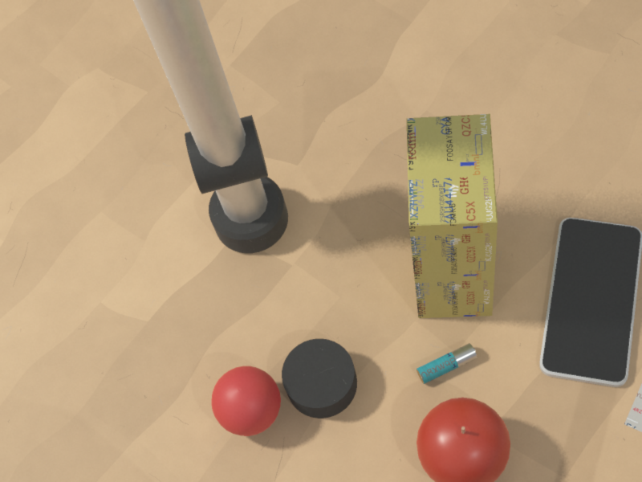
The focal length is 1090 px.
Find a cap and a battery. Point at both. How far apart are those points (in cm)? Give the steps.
Cap: at (319, 377), depth ≈ 89.3 cm
Battery: at (446, 363), depth ≈ 90.0 cm
Difference in the image plane ≈ 10.5 cm
Depth difference = 90.0 - 89.3 = 0.7 cm
Distance = √(difference in the image plane² + depth difference²) = √(10.5² + 0.7²) = 10.5 cm
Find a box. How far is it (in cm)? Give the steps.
Location: (452, 214)
Edge pixels: (409, 218), (496, 214)
Span in pixels = √((496 - 409)² + (218 - 214)²) = 87 px
True span ≈ 6.2 cm
Depth = focal length · true span / span in pixels = 1090 · 6.2 / 87 = 77.7 cm
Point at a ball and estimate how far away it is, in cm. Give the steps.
Location: (245, 401)
Edge pixels: (211, 401), (280, 401)
Span in pixels = 280 - 211 = 69 px
True span ≈ 5.5 cm
Depth = focal length · true span / span in pixels = 1090 · 5.5 / 69 = 86.9 cm
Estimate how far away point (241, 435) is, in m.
0.880
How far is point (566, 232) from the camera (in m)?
0.947
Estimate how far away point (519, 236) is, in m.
0.960
